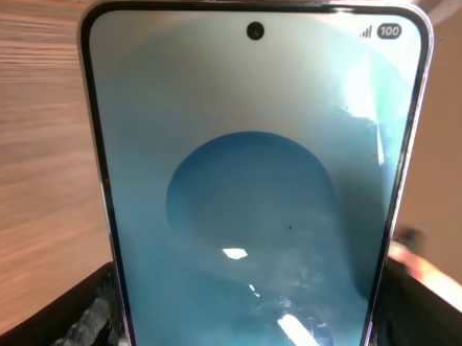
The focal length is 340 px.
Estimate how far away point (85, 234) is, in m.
0.251
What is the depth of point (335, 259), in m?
0.090
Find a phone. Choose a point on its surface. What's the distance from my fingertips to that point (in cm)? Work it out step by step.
Where the fingertips would meet: at (244, 279), depth ≈ 9.5 cm
Phone: at (255, 93), depth ≈ 7.6 cm
Forward = object depth − fingertip depth = 7.6 − 9.5 = -1.9 cm
Right of the fingertips ≈ 0.3 cm
Down from the fingertips ≈ -4.8 cm
Distance = √(forward² + right² + down²) = √((-1.9)² + 0.3² + (-4.8)²) = 5.2 cm
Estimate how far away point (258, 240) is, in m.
0.089
